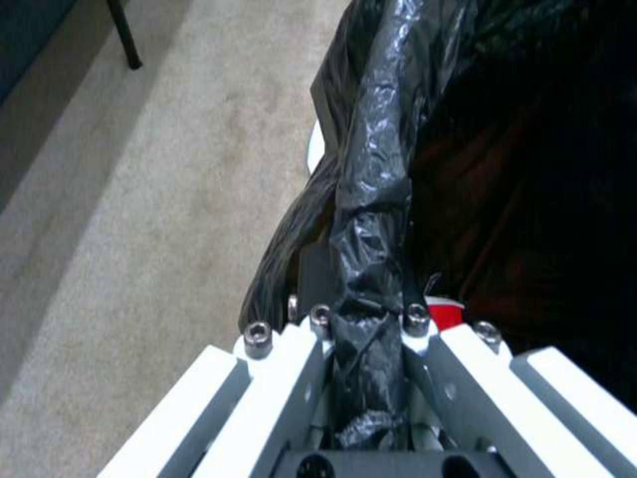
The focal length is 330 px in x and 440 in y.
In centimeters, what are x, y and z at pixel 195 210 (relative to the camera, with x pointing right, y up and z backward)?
(-22.9, 3.9, -60.4)

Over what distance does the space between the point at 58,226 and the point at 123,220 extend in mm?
107

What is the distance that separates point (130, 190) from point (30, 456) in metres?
0.336

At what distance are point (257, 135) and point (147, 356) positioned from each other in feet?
1.257

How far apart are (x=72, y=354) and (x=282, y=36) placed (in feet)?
2.270

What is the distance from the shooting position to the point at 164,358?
49.5cm

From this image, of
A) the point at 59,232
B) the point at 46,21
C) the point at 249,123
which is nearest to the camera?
the point at 46,21

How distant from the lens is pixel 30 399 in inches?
17.81

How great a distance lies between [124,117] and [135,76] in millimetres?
100

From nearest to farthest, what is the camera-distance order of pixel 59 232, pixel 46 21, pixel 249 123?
pixel 46 21 → pixel 59 232 → pixel 249 123

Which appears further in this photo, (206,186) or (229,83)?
(229,83)

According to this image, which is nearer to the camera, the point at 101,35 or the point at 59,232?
the point at 59,232

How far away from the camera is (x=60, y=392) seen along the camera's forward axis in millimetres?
460

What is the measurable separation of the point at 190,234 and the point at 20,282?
0.263 m

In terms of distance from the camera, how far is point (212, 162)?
0.651m

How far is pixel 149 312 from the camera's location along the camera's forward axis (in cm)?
52.0

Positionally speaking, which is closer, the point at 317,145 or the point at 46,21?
the point at 46,21

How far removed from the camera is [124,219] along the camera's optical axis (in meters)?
0.581

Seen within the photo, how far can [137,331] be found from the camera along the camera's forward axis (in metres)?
0.505

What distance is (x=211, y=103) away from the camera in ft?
2.346

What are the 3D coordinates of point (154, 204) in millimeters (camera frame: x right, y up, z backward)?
(-302, 46, -599)

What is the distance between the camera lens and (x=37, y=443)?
0.433 meters

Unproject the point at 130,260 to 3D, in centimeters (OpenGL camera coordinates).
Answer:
(-32.1, -2.9, -55.1)
